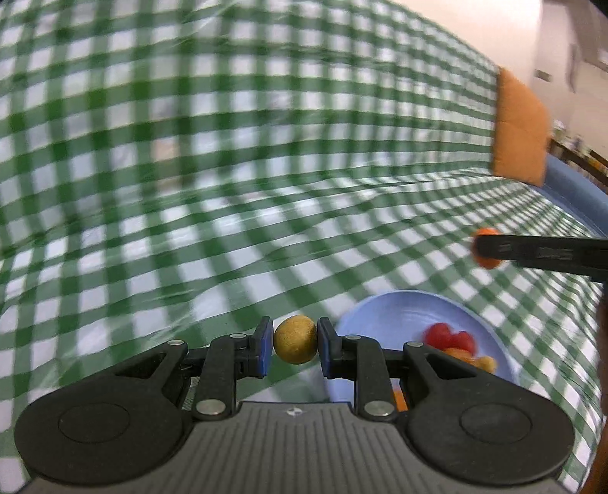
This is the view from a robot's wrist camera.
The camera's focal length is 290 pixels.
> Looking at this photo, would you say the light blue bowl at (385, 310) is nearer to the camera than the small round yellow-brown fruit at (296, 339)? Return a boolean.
false
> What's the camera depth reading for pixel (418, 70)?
Close to 54.6 cm.
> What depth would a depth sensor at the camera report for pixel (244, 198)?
Its depth is about 43.3 cm.
